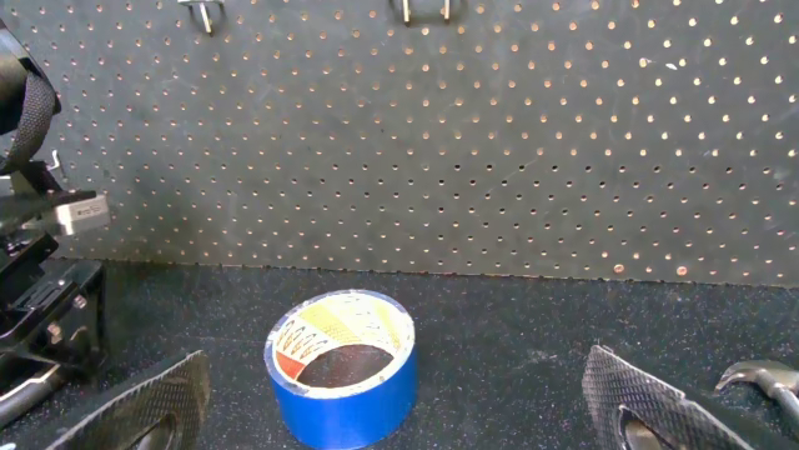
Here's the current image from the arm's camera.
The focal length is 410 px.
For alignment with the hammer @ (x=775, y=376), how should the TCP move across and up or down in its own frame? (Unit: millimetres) The in-plane displacement from the gripper axis to the hammer @ (x=775, y=376) amounts to 227 millimetres to the right and 122 millimetres down.
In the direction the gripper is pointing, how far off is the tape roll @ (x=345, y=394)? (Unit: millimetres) The tape roll @ (x=345, y=394) lies ahead of the gripper tips, along the gripper axis, by 80 millimetres.
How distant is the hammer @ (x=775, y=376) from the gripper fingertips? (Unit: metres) The distance from the fingertips to the hammer @ (x=775, y=376) is 0.279 metres.
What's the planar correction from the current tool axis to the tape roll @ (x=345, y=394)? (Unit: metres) To center the tape roll @ (x=345, y=394) on the tool axis, the gripper moves 0.030 metres to the left and 0.112 metres down.
